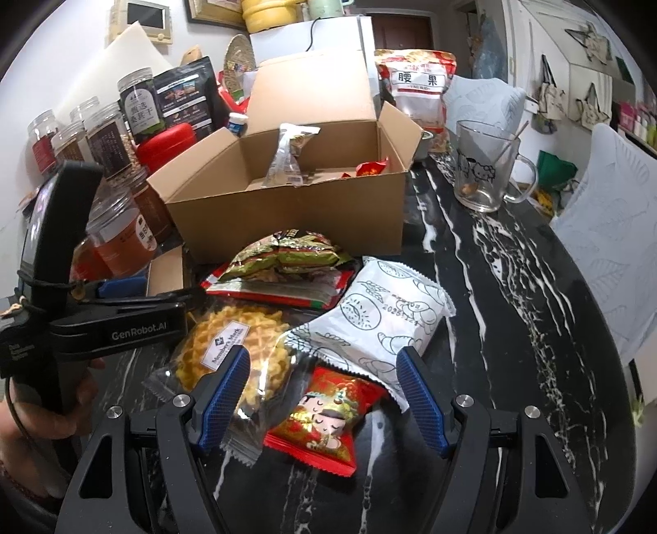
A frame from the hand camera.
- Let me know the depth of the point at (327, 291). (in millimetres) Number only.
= 202
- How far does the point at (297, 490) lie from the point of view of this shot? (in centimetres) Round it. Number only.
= 11
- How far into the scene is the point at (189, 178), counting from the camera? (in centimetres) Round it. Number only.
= 26
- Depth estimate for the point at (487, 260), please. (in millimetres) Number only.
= 222
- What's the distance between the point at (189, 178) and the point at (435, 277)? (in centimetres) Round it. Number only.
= 29
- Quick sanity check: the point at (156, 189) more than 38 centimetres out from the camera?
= no
